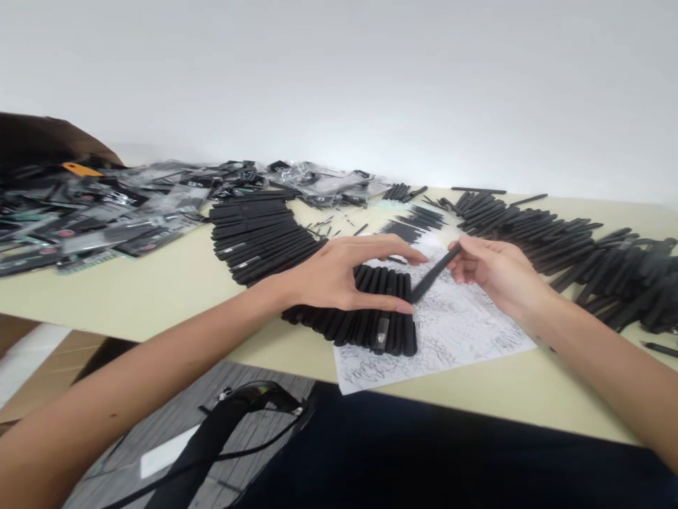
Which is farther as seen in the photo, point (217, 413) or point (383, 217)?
point (383, 217)

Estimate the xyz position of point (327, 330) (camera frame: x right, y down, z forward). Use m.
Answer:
(-0.010, 0.106, 0.242)

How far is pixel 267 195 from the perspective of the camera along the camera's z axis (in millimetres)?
570

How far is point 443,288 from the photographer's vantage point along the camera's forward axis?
28.8cm

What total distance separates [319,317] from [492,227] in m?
0.362

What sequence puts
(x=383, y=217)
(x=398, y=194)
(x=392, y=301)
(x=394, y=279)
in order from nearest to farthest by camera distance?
(x=392, y=301) < (x=394, y=279) < (x=383, y=217) < (x=398, y=194)

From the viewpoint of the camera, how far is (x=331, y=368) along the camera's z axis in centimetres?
22.6

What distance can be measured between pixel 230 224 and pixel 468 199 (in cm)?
51.4

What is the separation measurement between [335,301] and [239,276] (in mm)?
173

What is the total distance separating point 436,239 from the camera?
1.233ft

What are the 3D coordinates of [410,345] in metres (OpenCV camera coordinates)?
(0.075, 0.125, 0.223)

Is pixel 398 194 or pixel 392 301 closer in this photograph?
pixel 392 301

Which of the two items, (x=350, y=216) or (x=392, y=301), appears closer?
(x=392, y=301)

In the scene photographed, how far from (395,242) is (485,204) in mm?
379

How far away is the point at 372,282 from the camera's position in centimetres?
29.4

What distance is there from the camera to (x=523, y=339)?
0.214m

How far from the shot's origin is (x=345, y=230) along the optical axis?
425 mm

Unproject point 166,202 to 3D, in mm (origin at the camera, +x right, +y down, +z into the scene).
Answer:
(-355, -145, 536)

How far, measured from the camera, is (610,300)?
0.229m

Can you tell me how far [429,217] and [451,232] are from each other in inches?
2.78

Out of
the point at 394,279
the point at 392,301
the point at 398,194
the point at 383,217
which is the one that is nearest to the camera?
the point at 392,301

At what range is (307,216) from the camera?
0.479 metres

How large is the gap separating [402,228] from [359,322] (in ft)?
0.843
